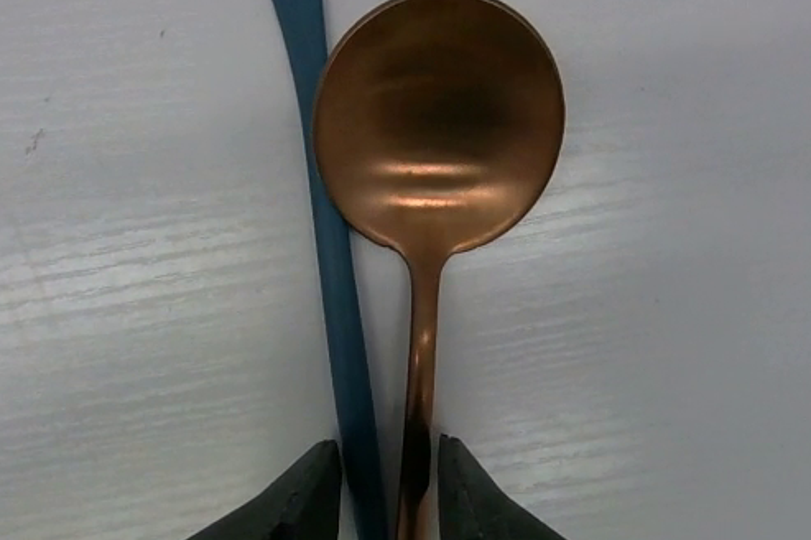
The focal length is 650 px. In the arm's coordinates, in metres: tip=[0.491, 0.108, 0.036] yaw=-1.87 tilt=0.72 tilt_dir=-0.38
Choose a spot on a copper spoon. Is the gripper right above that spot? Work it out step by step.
Copper spoon: at (438, 112)
Spot straight below the gripper: (388, 451)
Offset right in the picture ≈ 0.010 m
Offset up in the picture ≈ 0.071 m
Picture right, in the arm's axes = (cos(yaw), sin(yaw)) = (cos(-1.87), sin(-1.87)) = (-0.295, -0.956)
Picture up, in the arm's axes = (-sin(yaw), cos(yaw)) = (0.956, -0.295)
Move = offset right · picture right + offset up · picture up = 0.010 · (-0.295, -0.956) + 0.071 · (0.956, -0.295) = (0.065, -0.031) m
New position = tip + move = (0.491, 0.108) + (0.065, -0.031) = (0.556, 0.077) m
Length of the move = √(0.065² + (-0.031)²) = 0.072 m
Lined up (within 0.02 m)? 0.072 ≥ 0.02, so no
